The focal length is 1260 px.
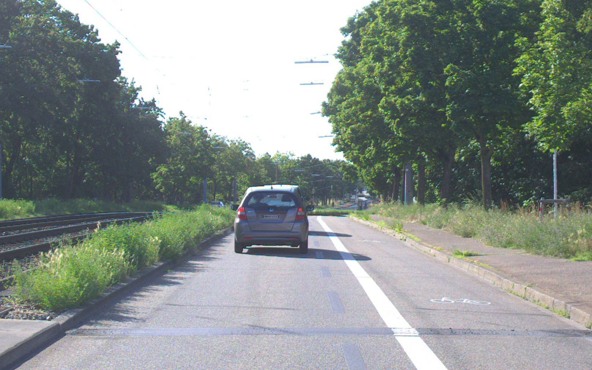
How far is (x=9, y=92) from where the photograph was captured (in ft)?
215

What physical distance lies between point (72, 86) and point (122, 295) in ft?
188

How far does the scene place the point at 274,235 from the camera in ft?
89.3

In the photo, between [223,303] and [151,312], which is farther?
[223,303]

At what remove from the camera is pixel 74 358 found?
10722mm

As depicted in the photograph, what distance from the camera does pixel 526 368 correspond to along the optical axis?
10586 millimetres

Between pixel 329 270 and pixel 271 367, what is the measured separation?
39.4 feet

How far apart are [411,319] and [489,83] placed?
26.0 metres

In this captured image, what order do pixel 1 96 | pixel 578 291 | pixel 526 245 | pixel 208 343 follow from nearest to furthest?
pixel 208 343, pixel 578 291, pixel 526 245, pixel 1 96

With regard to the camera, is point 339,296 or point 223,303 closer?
point 223,303

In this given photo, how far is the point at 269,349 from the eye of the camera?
37.6 ft

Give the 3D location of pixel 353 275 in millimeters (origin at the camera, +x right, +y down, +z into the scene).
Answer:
(979, 1523, 21212)

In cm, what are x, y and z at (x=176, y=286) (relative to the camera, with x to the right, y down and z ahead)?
(-174, 146, 1828)

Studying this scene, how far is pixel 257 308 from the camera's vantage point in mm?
15216

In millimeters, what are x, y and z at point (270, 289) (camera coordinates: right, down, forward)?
(-363, 1473, 17871)

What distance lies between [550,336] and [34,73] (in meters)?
57.8

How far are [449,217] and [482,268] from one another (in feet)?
76.2

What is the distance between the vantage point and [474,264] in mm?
24520

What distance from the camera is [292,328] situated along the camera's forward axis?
1318 cm

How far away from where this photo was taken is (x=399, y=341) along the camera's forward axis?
12142 mm

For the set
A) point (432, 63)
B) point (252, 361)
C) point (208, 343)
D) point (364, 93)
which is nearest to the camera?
point (252, 361)

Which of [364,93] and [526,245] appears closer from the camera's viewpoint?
[526,245]

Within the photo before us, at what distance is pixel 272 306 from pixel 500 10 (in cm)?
2757
